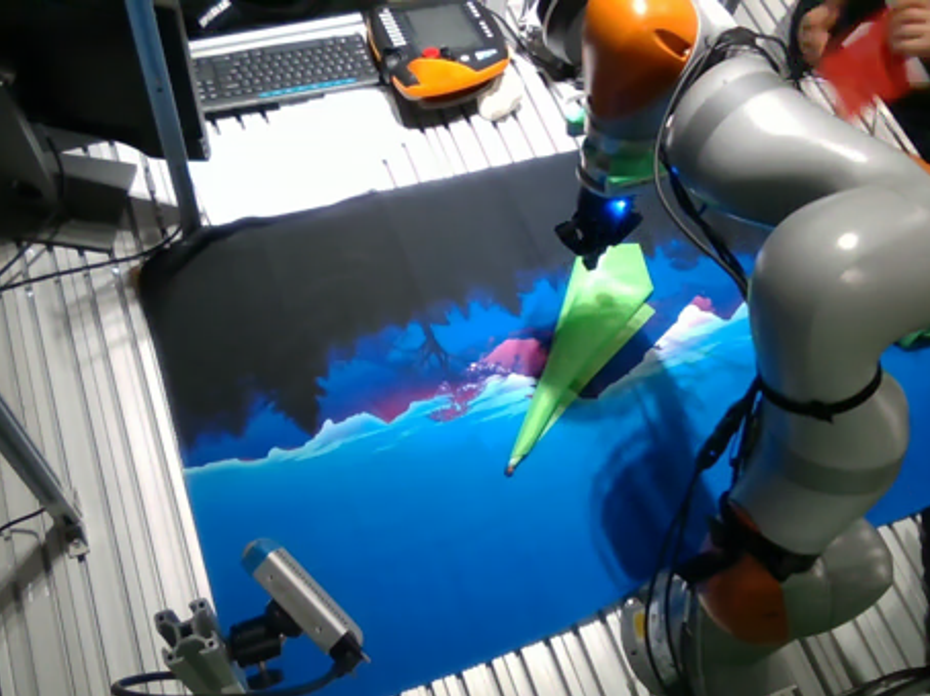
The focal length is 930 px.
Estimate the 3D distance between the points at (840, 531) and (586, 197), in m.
0.53
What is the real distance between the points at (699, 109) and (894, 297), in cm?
27.5
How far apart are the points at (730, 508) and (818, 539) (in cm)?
9.3
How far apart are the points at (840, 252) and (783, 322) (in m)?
0.07
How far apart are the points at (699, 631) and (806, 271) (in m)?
0.45
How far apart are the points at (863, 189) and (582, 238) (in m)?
0.54
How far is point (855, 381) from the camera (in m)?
0.80
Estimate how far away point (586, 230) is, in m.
1.27
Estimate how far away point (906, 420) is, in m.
0.86
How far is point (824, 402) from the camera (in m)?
0.81
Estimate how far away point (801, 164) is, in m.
0.85
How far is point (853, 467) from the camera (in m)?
0.86
